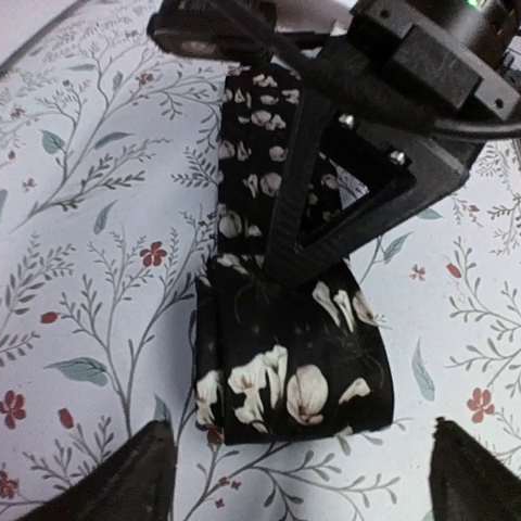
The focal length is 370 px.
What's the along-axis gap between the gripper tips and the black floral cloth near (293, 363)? 3.1 cm
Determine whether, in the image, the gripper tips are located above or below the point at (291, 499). above
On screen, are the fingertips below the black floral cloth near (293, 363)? yes
